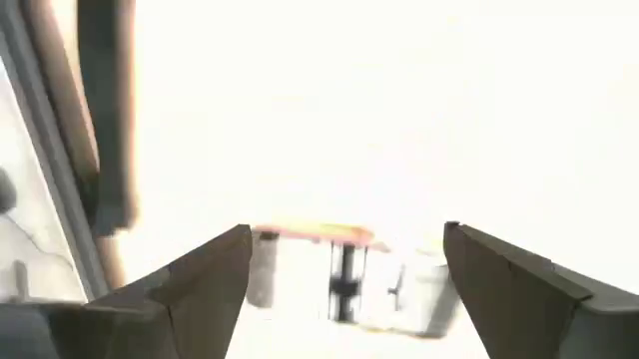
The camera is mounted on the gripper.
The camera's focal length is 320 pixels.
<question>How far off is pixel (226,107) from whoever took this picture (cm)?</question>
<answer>18.7</answer>
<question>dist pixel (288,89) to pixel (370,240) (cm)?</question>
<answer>11.0</answer>
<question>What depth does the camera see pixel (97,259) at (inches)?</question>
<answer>9.1</answer>
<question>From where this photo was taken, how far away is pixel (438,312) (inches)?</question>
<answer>9.3</answer>
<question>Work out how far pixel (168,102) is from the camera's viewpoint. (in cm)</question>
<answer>18.7</answer>
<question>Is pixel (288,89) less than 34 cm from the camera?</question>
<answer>Yes.</answer>
